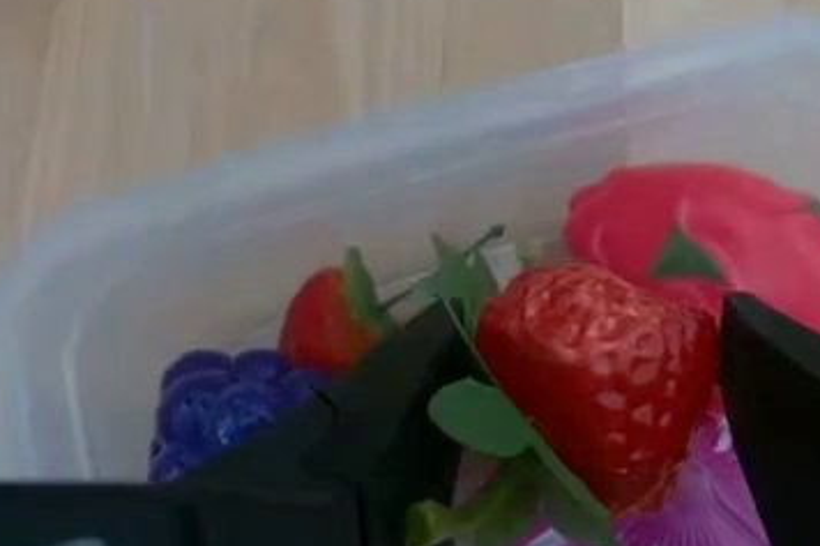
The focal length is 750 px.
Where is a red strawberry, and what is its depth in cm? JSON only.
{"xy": [600, 353], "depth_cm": 8.6}
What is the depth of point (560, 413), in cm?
8.7
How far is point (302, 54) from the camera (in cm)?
18.1
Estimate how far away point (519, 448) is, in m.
0.084
